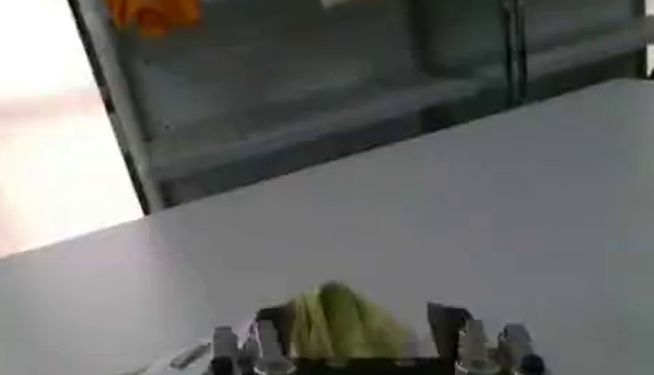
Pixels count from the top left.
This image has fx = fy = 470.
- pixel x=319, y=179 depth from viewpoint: 590mm
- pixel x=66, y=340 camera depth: 356mm
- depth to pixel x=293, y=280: 373mm
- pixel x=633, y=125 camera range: 550mm
